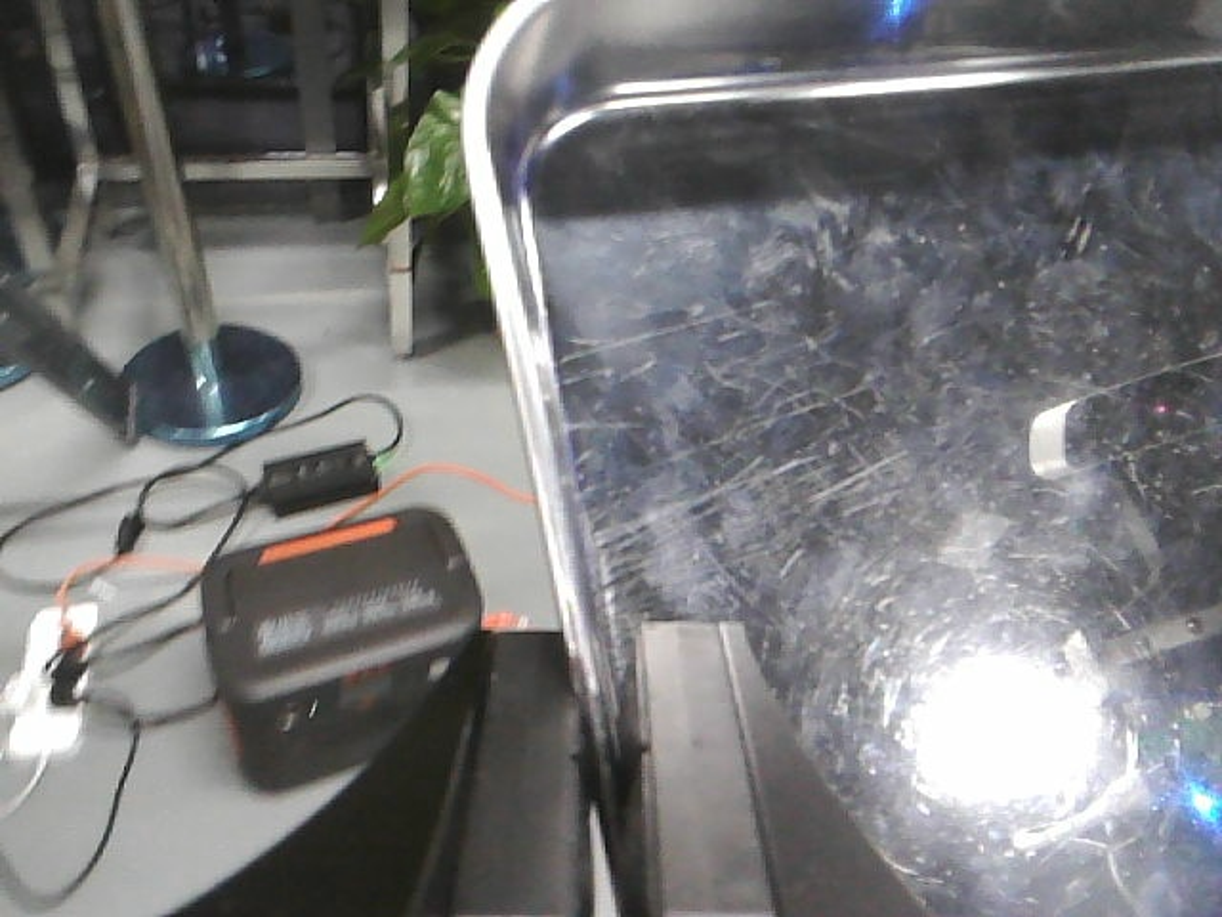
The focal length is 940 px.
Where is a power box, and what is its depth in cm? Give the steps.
Position in the image: (342, 640)
Endpoints: (214, 684), (482, 602)
Size in the image = √((482 − 214)² + (684 − 602)²) = 280 px
True size ≈ 32.7 cm
Distance = focal length × true size ÷ size in the image = 940 × 32.7 ÷ 280 = 109.8 cm
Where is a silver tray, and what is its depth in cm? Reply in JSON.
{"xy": [860, 383], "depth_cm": 18.4}
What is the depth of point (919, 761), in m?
0.164
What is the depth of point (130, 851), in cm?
104.9
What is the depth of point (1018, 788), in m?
0.168
